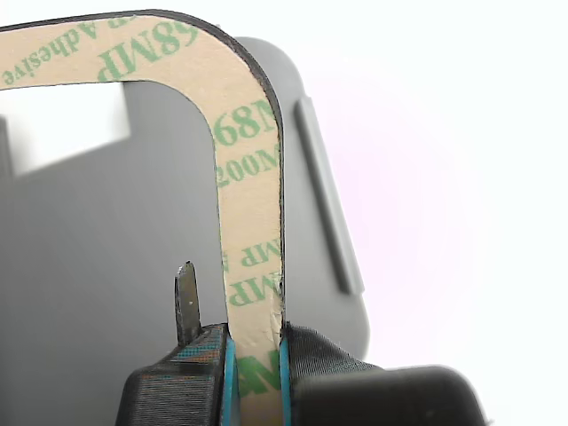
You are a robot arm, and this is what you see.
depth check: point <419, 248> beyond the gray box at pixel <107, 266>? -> Yes.
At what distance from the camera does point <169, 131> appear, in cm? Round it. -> Around 29cm.
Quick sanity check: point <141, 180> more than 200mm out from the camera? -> Yes.
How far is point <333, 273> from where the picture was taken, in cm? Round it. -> Around 29cm.
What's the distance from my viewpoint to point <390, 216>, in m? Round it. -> Around 0.34m.
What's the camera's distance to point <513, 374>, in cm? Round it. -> Around 33cm.
